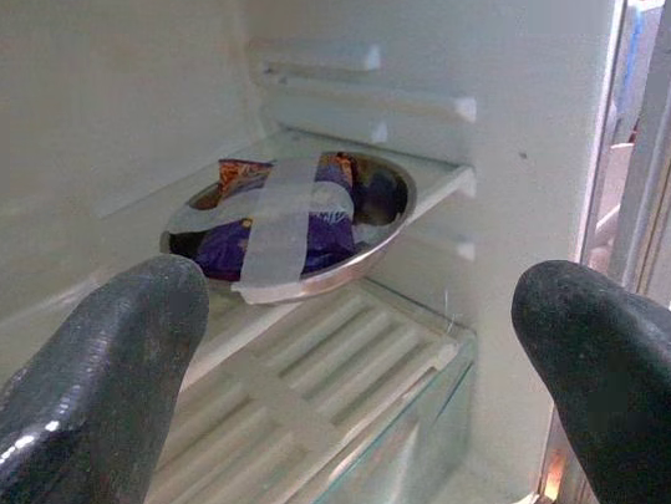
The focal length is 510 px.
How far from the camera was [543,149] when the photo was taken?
1.148 feet

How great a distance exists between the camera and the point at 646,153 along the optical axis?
313mm

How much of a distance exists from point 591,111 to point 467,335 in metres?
0.253

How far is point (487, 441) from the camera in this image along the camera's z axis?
1.933ft

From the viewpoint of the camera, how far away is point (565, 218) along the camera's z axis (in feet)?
1.203

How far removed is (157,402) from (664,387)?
7.1cm

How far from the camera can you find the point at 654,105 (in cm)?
29.5

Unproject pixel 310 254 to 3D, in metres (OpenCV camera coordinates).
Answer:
(-0.014, 0.001, 0.278)

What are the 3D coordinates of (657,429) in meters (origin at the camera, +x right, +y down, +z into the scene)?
(0.040, 0.022, 0.063)

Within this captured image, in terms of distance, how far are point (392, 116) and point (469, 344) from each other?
234mm

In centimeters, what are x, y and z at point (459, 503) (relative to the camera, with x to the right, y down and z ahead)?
(14.5, 29.3, 58.9)

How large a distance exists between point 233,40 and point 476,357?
1.323ft

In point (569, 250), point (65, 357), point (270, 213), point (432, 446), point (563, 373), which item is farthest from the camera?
point (432, 446)

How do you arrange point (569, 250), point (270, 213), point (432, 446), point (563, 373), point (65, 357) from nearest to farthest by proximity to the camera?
point (65, 357)
point (563, 373)
point (270, 213)
point (569, 250)
point (432, 446)

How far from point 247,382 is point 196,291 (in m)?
0.391

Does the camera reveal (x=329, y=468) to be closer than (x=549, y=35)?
No

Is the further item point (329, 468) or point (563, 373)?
point (329, 468)

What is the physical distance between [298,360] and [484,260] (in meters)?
0.195

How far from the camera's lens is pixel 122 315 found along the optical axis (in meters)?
0.072

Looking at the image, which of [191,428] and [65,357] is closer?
[65,357]

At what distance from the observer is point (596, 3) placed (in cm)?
28.2

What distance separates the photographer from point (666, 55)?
278 mm

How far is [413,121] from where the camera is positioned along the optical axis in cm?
41.1
